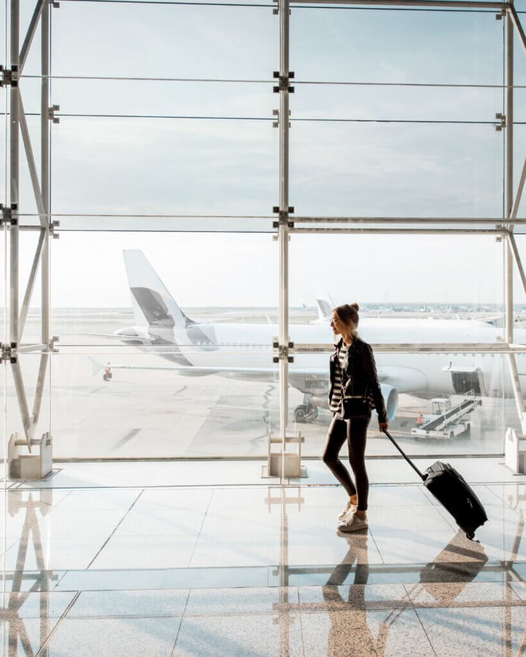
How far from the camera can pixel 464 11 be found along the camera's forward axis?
4922 millimetres

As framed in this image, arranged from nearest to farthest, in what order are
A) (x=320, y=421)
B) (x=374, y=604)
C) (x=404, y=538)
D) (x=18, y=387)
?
1. (x=374, y=604)
2. (x=404, y=538)
3. (x=18, y=387)
4. (x=320, y=421)

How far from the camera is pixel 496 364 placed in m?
5.49

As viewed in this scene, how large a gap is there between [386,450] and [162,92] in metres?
3.53

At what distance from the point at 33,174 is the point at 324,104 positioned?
238 centimetres

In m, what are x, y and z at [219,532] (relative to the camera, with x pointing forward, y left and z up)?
(3.38, 0.25, -1.17)

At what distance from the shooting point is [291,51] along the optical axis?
4789 mm

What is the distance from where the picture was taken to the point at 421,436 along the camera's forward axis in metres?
5.70

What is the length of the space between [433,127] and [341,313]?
2.56 meters

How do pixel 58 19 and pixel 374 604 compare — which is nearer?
pixel 374 604

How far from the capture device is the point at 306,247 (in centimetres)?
494

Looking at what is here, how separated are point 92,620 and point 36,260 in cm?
304

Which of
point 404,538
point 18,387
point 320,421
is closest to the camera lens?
point 404,538

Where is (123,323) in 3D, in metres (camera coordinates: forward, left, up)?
(5.14, 1.21, 0.04)

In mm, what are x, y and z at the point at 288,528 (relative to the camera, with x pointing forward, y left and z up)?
(3430, -149, -1161)

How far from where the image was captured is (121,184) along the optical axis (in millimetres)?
4930

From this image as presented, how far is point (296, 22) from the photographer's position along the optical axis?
189 inches

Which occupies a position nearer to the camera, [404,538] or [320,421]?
[404,538]

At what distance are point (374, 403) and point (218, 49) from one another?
3.27 metres

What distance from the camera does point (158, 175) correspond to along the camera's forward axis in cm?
496

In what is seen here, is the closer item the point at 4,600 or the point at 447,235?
the point at 4,600

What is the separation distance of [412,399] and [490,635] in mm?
3486

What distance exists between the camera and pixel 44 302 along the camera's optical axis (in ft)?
15.7
